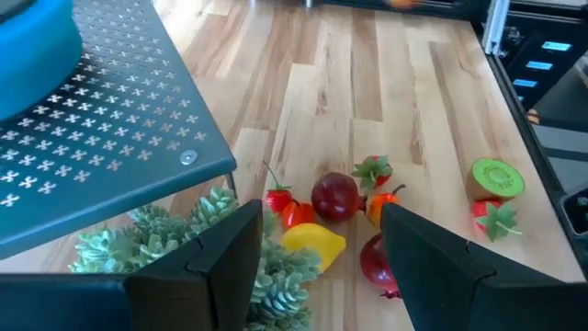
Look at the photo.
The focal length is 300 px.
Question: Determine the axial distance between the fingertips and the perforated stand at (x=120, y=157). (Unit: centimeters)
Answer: Roughly 6.3 cm.

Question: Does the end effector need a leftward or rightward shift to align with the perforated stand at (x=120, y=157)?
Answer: I'm going with left.

